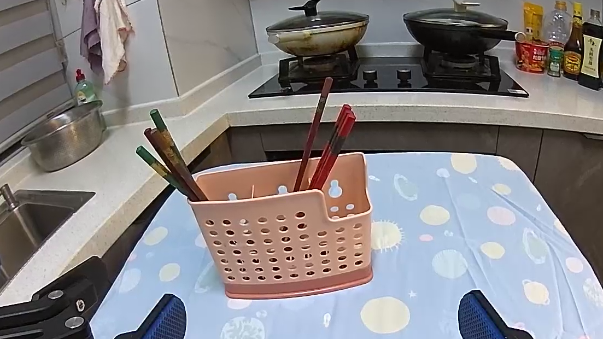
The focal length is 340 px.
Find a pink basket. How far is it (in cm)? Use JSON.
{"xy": [273, 244], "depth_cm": 35.1}
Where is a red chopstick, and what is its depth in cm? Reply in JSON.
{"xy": [325, 93], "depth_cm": 34.3}
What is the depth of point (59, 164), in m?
0.704
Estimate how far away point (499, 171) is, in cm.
57.3
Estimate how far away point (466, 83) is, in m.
0.824
